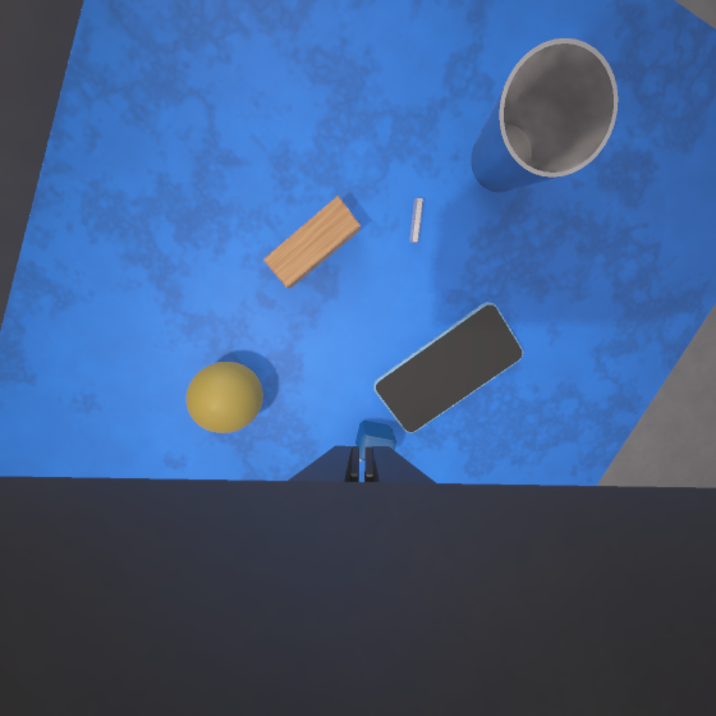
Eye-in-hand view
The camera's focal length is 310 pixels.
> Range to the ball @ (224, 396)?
The depth is 26.4 cm.
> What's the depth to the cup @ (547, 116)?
26.5 cm.
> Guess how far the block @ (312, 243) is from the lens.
It's roughly 27.4 cm from the lens.
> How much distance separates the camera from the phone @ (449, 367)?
Somewhere near 32.8 cm.
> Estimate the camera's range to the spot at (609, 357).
It's 34.3 cm away.
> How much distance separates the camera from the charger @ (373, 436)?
30.5 cm from the camera.
